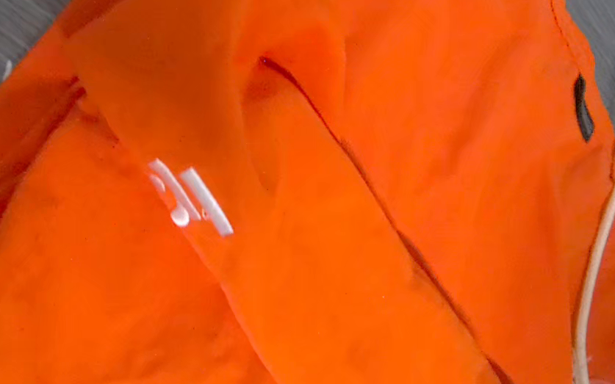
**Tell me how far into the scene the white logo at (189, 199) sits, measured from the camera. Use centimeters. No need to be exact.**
15 centimeters.

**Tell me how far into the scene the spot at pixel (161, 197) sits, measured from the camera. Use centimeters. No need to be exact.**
16 centimeters.

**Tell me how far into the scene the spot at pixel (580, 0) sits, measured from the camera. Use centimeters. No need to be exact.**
32 centimeters.

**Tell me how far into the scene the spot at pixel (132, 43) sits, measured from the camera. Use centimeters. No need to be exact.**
14 centimeters.

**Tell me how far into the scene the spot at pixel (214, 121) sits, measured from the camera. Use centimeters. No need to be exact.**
15 centimeters.

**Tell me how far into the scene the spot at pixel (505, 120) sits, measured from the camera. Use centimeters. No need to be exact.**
29 centimeters.

